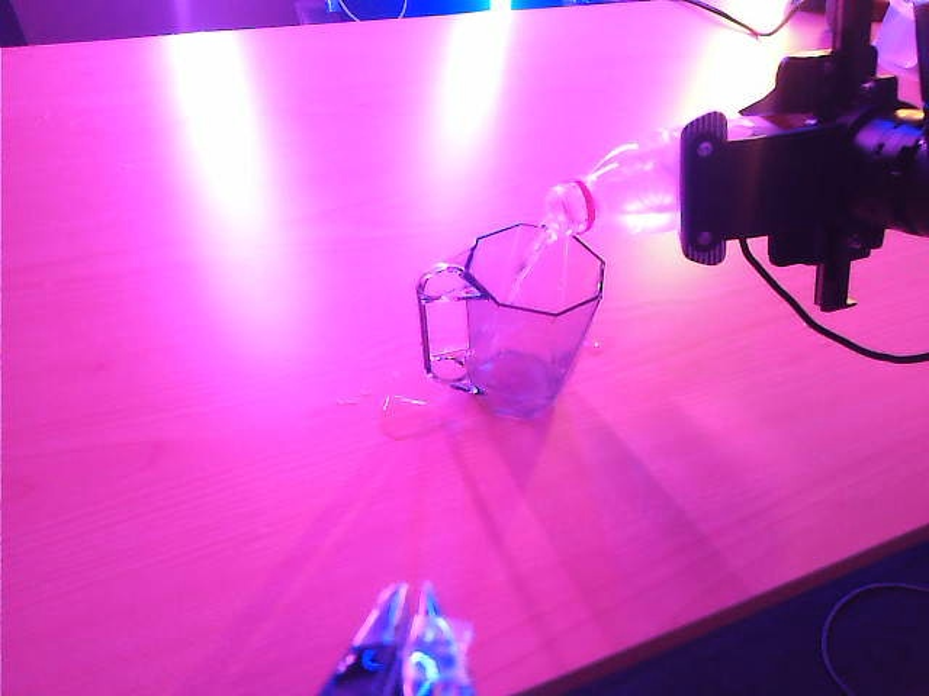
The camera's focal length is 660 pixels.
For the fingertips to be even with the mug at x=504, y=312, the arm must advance twenty-six centimetres.
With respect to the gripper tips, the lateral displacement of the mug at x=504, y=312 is two centimetres to the right.
